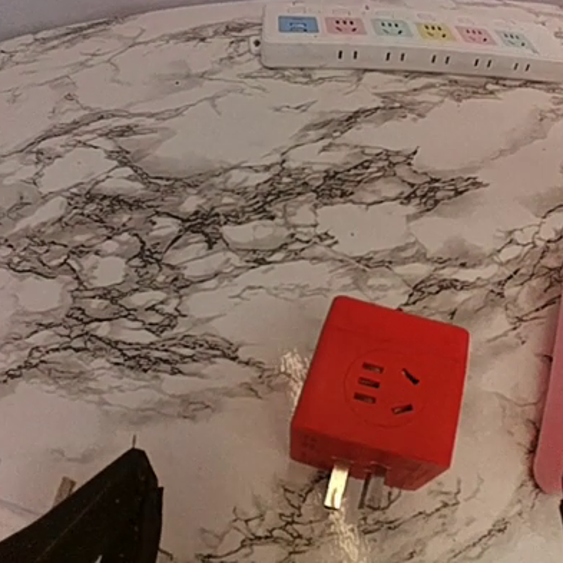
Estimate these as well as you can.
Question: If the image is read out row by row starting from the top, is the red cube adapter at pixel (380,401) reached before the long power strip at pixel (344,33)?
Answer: no

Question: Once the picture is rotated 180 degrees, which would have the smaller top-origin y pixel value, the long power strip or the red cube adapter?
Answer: the red cube adapter

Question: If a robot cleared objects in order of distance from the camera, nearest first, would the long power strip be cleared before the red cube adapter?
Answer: no

